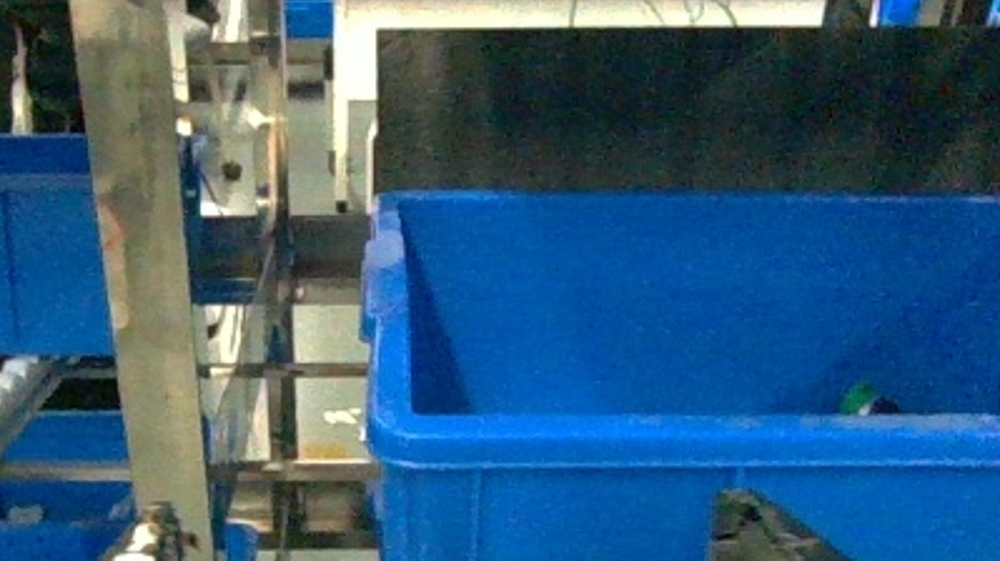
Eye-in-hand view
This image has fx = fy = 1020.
Projected onto the approach axis, the distance from the fingertips to the large bin near (978, 489) comes to 21.3 centimeters.
Measured left/right from the fingertips, the large bin near (978, 489) sits 22.3 centimeters to the right.
